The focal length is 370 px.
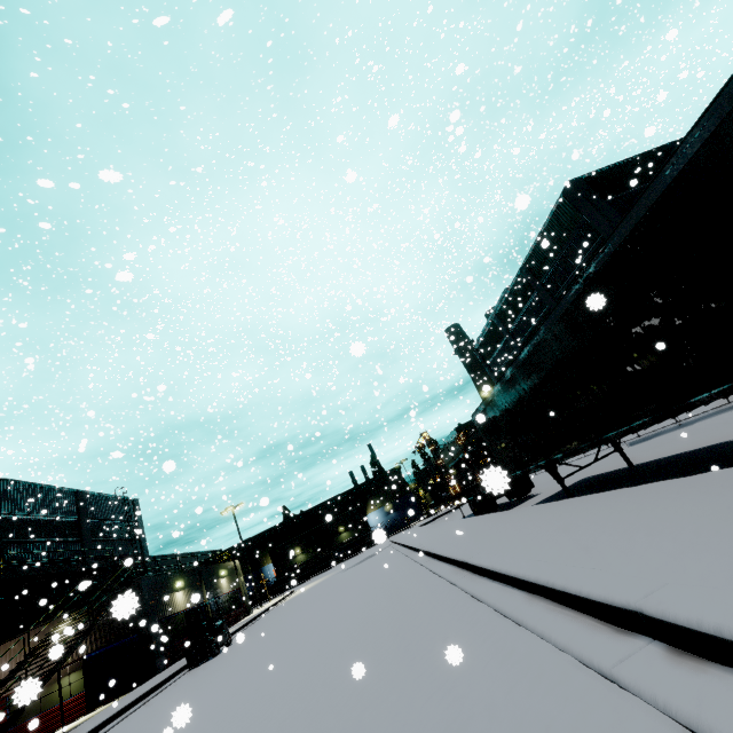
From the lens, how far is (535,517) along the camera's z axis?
8078 millimetres

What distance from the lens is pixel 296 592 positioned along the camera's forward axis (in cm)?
3688

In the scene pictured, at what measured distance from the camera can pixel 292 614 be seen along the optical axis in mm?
17375

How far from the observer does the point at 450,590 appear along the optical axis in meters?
6.79

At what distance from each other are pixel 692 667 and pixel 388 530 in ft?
210

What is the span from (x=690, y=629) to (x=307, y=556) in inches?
2639

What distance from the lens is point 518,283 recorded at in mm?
33531

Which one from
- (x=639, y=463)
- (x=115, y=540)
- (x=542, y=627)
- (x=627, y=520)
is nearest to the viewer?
(x=542, y=627)

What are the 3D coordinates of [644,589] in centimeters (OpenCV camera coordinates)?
(201, 161, 265)

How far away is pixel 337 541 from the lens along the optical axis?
61750 mm

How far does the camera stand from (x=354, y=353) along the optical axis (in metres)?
3.77

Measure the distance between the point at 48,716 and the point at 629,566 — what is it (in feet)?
95.6

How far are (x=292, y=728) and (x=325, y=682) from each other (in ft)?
3.69

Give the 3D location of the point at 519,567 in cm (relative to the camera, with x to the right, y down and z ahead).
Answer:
(196, 258, 470)

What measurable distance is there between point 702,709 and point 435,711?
2084 mm

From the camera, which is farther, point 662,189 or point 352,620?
point 352,620

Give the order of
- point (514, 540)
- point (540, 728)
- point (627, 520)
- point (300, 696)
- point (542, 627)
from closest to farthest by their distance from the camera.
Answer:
point (540, 728)
point (542, 627)
point (627, 520)
point (300, 696)
point (514, 540)

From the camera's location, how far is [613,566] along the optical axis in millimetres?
3387

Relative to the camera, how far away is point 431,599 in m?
6.89

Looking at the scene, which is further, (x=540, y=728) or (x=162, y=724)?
(x=162, y=724)

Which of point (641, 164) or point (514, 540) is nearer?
point (514, 540)

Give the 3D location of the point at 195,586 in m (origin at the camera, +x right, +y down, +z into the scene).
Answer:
(-12.61, 16.23, 26.98)

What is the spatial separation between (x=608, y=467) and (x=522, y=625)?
12.6 meters
